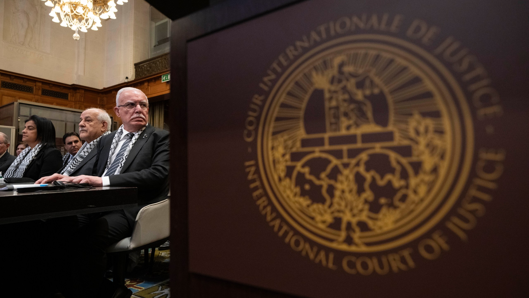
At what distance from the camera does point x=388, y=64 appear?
0.740 m.
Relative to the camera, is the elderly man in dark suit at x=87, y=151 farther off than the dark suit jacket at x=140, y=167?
Yes.
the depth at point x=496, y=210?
0.695 m.
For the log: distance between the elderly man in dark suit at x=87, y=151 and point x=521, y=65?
3.014 m.
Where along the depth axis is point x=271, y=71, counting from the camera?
0.814 m.
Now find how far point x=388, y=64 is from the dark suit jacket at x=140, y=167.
1.825 m.
